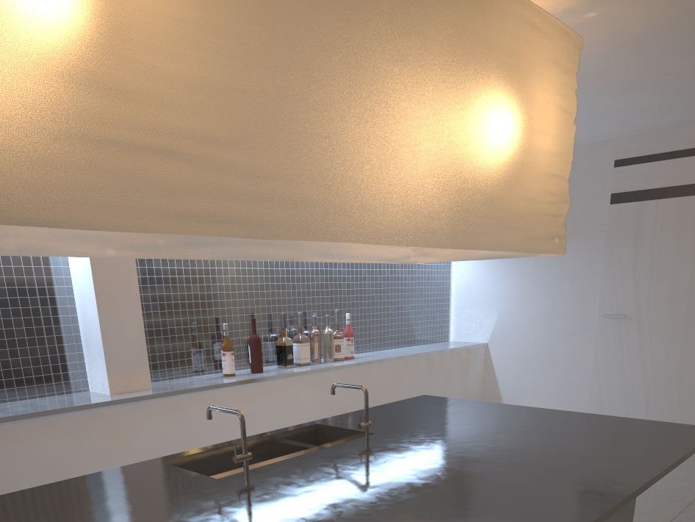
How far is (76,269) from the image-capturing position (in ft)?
5.80

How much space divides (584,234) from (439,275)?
68 centimetres

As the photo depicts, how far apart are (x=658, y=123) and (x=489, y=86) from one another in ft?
5.19

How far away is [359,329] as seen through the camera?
269 cm

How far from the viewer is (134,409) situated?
1.66 m

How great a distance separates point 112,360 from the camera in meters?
1.72

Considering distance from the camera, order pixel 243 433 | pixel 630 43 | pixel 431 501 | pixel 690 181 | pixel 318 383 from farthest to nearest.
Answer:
pixel 690 181, pixel 318 383, pixel 630 43, pixel 243 433, pixel 431 501

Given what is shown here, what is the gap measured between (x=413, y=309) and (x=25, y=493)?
2.20 m

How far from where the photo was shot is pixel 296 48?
2.90 ft

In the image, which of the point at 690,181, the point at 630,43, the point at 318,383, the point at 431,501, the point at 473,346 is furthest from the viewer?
the point at 473,346

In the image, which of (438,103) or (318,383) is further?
(318,383)

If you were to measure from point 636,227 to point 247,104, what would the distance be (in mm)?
2227

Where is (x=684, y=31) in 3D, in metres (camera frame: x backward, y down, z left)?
(-1.68, -0.48, -0.77)

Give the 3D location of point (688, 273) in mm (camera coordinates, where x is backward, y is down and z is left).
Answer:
(-2498, 51, -1320)

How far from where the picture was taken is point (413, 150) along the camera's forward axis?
41.7 inches

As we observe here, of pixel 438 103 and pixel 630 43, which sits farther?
pixel 630 43

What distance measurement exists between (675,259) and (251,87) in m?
2.21

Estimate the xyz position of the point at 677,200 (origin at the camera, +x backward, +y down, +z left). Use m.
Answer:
(-2.56, -0.21, -1.26)

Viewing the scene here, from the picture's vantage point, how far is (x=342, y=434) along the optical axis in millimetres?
1419

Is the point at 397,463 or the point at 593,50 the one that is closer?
the point at 397,463

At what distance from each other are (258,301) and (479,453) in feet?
4.24

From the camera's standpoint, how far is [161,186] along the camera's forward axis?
2.37 ft

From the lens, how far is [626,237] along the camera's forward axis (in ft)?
8.76
